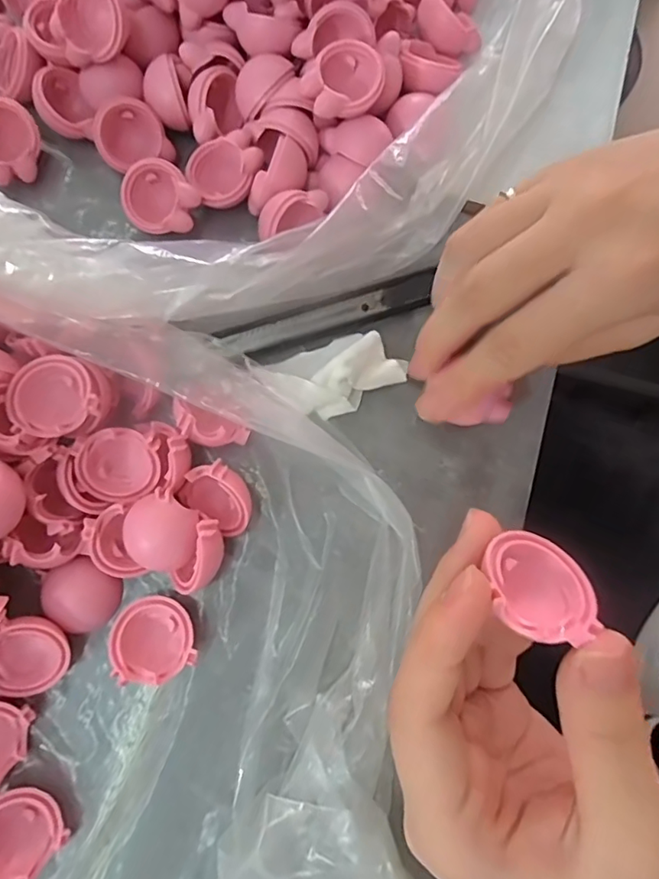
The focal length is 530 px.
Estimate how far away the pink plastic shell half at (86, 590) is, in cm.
19.8
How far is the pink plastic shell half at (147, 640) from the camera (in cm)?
19.4
